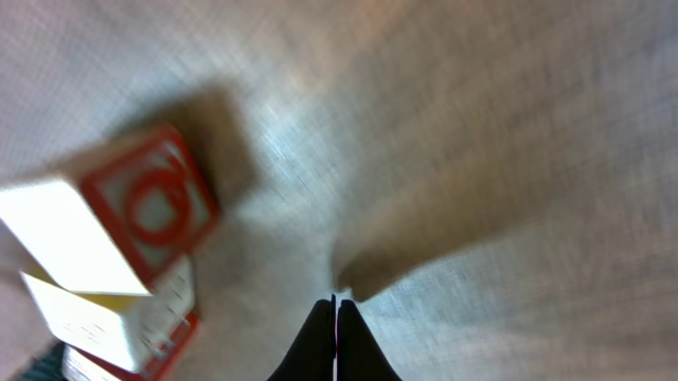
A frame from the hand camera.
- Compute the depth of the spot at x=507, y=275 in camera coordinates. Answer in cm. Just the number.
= 7.9
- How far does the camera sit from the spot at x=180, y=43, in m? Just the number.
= 0.074
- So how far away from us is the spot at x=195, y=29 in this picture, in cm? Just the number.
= 7.1
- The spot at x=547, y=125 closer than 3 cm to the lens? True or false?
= False
